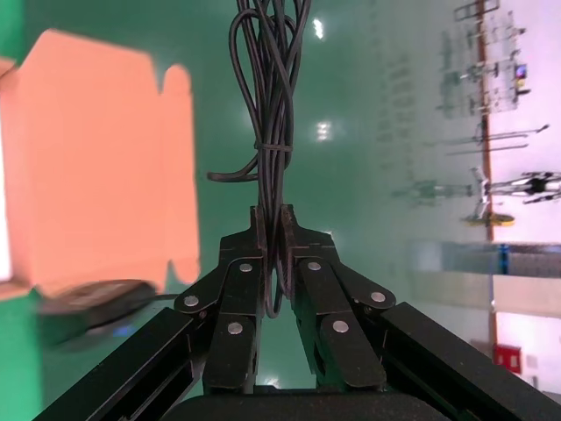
Find the distance between the point at (218, 296) and the camera. Answer in cm. 10.5 cm
In this photo, does the point at (243, 329) lie less than 22 cm from the point the shot was taken from? yes
Give me the direct distance from the point at (251, 351) to the point at (218, 296). Answer in cm. 2.5 cm
Q: distance between the point at (436, 334) and the point at (243, 329), in cm? 4.5 cm
Check if the point at (251, 351) is closer to camera than the point at (227, 274). yes
Tell me how far into the scene the point at (436, 334) sits, measured from the camera. Answer in cm. 9.1 cm
Estimate the distance between the camera and the point at (486, 374). Answer in cm. 7.9 cm
What distance separates the point at (370, 360) from the camera, in cm? 8.0 cm
